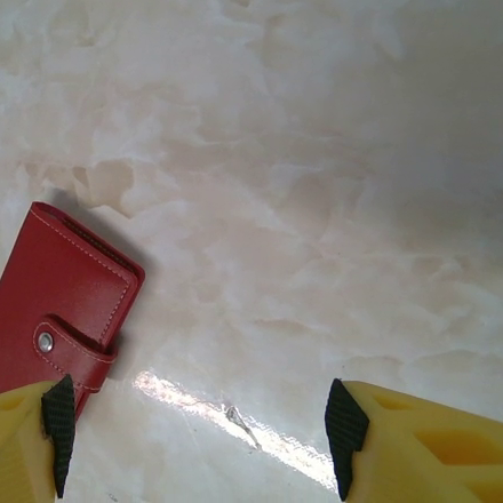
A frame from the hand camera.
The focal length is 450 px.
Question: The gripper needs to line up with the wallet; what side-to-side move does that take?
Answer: 0.063 meters to the left

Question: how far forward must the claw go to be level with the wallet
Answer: 0.118 meters

